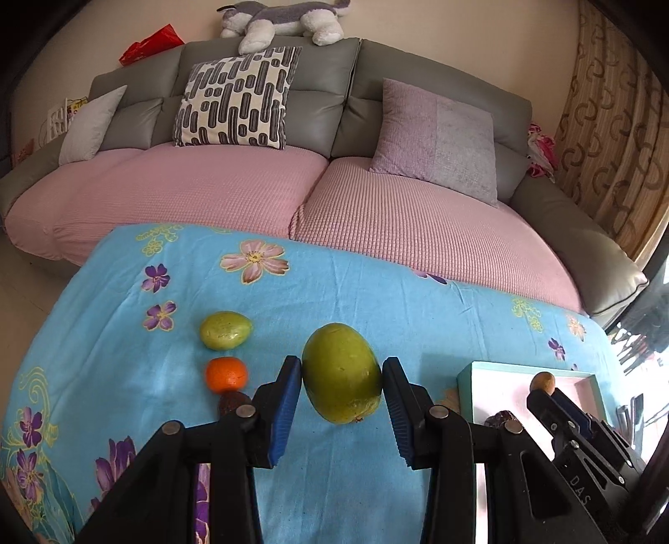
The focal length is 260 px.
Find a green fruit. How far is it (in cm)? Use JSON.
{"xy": [340, 367], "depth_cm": 11.2}
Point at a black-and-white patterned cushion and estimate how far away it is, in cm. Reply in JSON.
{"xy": [235, 98], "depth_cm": 54.8}
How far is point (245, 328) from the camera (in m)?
0.235
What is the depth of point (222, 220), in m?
0.405
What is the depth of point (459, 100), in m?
0.655
